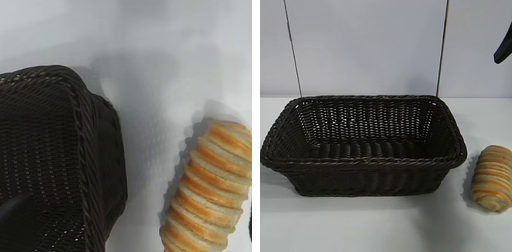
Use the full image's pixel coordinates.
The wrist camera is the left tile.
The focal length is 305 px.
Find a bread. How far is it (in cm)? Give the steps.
Position in the image: (212, 197)
Edge pixels: (179, 183), (242, 209)
Apparent size = √((242 - 179)² + (209 - 183)²) = 68 px
True size ≈ 5.8 cm
Distance = focal length × true size / apparent size = 305 × 5.8 / 68 = 26.0 cm
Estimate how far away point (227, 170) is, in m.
0.26
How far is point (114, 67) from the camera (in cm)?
34.4
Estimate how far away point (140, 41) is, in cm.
33.3
